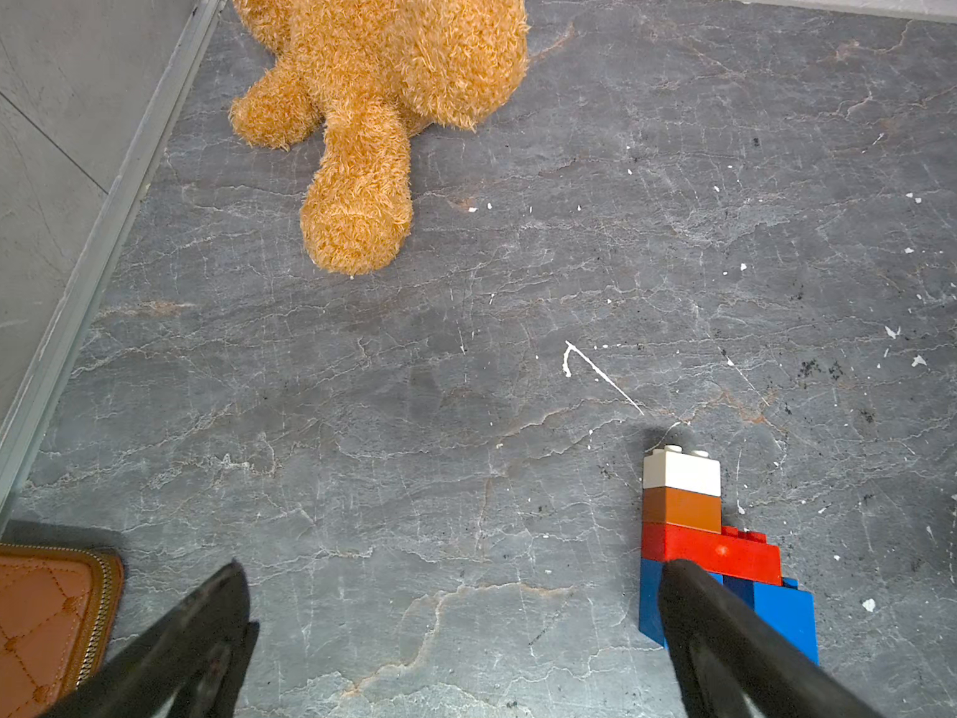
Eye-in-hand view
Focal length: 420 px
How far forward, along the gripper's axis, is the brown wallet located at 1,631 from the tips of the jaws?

7 cm

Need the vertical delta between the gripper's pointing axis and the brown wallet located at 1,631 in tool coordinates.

13 cm down

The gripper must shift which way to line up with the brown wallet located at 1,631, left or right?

Left

